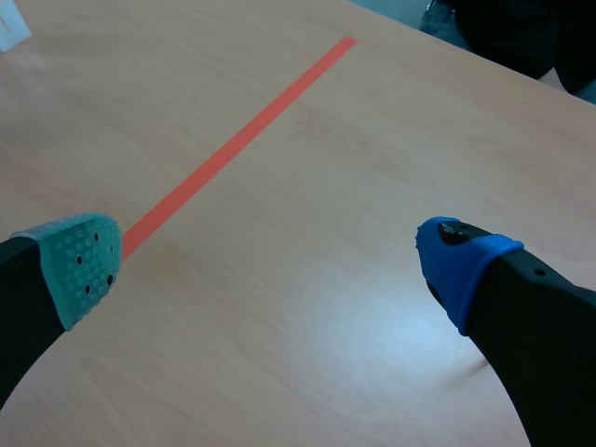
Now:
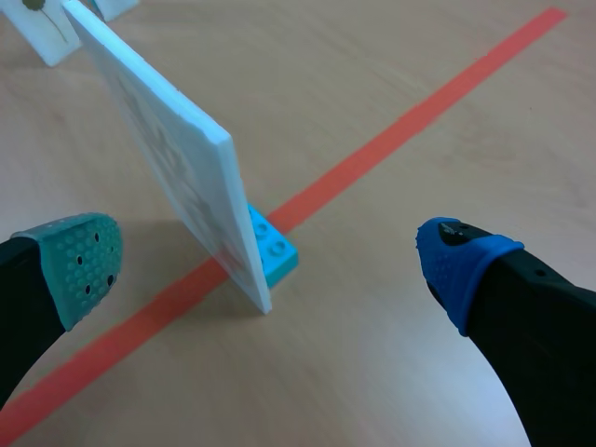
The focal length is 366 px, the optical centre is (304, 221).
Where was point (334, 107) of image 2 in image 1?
[214, 111]
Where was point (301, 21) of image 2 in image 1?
[178, 50]
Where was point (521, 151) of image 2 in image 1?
[335, 128]
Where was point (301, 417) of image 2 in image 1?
[225, 293]
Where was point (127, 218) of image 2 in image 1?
[71, 202]
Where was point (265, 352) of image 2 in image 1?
[196, 264]
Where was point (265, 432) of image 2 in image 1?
[205, 305]
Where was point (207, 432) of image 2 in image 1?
[167, 315]
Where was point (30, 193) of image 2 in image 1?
out of view
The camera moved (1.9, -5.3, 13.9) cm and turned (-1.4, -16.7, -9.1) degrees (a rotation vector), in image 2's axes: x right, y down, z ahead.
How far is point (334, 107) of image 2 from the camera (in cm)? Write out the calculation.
In image 1: (214, 111)
Lens distortion: small
Without the rotation = (214, 111) rotated by (1.4, 16.7, 9.1) degrees = (341, 99)
Parallax in y = 99 - 107 = -8 px, too small to triangulate
Depth by eye ≈ 30.7 cm
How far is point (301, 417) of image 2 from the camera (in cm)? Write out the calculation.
In image 1: (225, 293)
Lens distortion: small
Without the rotation = (225, 293) rotated by (1.4, 16.7, 9.1) degrees = (323, 278)
Parallax in y = 278 - 417 = -139 px
Pixels from centre = 278 - 221 = 57 px
Depth = (focal length × move down - pixels from centre × move ahead) / parallax = (366 × (-5.3) - 57 × 13.9) / (-139) = (-1939.8 - 792.3) / (-139) = -2732.1 / (-139) = 19.7 cm
